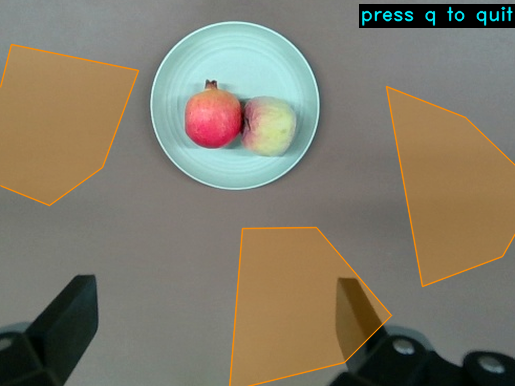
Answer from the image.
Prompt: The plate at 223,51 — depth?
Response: 55cm.

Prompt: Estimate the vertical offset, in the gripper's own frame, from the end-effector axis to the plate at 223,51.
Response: Up 13cm.

